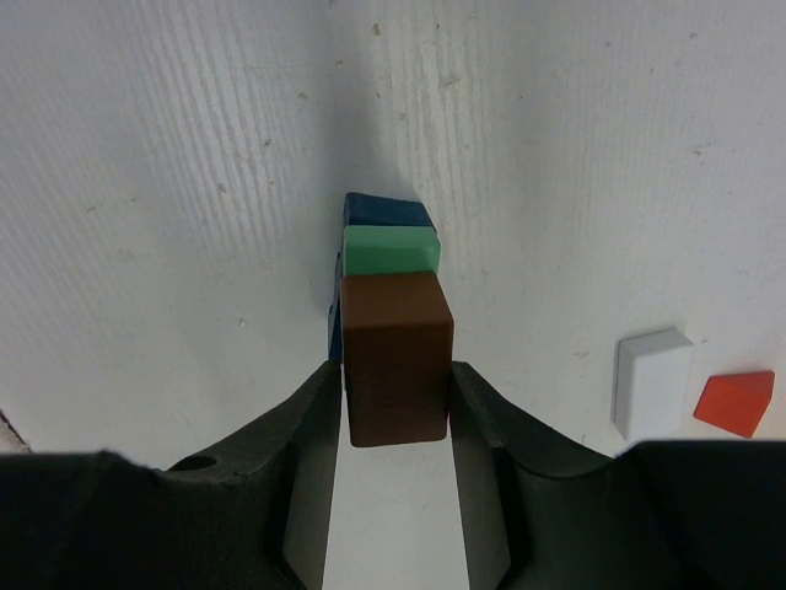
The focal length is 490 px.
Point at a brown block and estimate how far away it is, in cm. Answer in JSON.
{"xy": [397, 318], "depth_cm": 12.7}
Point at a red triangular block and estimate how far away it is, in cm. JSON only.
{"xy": [735, 400], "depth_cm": 25.2}
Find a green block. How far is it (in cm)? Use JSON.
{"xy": [375, 251], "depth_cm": 14.6}
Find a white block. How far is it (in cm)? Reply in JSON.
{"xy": [653, 361], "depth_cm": 22.7}
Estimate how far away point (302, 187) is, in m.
0.18
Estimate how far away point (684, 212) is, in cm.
20.2
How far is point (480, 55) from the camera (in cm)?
16.3
